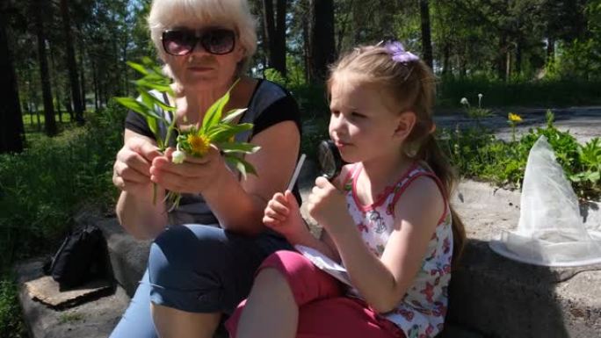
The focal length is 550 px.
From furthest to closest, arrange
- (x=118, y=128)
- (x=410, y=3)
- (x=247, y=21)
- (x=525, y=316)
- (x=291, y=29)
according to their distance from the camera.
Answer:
1. (x=291, y=29)
2. (x=410, y=3)
3. (x=118, y=128)
4. (x=247, y=21)
5. (x=525, y=316)

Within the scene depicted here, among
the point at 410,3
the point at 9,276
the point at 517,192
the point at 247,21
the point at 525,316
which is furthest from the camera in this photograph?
the point at 410,3

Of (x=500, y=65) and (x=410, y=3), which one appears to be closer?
(x=410, y=3)

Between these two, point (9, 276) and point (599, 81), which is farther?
point (599, 81)

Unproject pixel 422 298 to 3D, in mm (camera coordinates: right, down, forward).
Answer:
(346, 368, 1579)

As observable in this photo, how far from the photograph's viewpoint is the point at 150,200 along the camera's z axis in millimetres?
1789

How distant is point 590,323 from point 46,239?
145 inches

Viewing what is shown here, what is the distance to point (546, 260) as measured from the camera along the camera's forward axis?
1679 mm

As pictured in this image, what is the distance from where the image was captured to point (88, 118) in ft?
29.9

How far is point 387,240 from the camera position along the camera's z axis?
5.16 feet

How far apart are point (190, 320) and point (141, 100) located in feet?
2.34

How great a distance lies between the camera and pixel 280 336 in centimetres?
145

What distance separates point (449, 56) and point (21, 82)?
69.8 feet

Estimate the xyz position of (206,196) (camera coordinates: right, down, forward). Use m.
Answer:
(-0.27, 0.08, 1.60)

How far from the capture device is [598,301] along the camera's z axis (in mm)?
1434

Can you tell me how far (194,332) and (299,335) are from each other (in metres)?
0.36

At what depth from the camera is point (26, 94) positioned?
35156 millimetres

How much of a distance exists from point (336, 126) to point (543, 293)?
0.74 metres

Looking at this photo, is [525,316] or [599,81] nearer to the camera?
[525,316]

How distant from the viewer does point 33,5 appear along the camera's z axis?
627 inches

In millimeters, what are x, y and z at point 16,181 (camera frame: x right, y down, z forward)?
(-2410, 104, 4703)

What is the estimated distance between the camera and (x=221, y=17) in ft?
5.95

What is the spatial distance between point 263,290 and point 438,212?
52 cm
